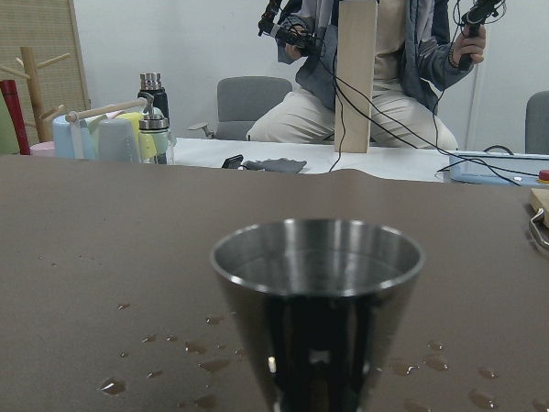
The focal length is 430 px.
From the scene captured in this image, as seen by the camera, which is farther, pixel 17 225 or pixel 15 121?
pixel 15 121

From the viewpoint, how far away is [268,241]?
0.573 ft

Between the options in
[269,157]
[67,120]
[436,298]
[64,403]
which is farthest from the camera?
[269,157]

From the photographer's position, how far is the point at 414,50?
58.73 inches

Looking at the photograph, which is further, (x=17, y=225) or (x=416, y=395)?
(x=17, y=225)

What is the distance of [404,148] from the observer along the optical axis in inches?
49.89

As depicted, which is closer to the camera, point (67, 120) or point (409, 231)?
point (409, 231)

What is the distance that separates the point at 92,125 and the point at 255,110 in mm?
1695

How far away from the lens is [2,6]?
161.3cm

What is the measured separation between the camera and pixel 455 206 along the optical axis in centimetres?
50.4

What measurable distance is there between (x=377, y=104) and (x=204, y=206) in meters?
1.188

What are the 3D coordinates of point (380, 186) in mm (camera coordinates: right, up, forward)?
(144, 26, 575)

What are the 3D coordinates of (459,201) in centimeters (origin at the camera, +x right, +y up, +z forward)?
(22.6, 0.6, 51.8)

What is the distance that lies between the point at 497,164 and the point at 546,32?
1638 millimetres

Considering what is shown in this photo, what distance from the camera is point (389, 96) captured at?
154.9 cm

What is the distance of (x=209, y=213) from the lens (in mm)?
495

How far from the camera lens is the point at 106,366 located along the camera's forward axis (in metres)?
0.257

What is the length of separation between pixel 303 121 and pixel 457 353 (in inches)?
50.30

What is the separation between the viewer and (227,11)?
2.447 m

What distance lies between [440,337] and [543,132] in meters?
1.673

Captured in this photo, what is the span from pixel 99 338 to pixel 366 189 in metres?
0.386

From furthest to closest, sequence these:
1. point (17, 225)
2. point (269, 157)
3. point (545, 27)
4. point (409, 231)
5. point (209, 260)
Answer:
1. point (545, 27)
2. point (269, 157)
3. point (17, 225)
4. point (409, 231)
5. point (209, 260)

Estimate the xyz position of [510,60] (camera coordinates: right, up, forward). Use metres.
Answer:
(1.221, 0.753, 2.189)
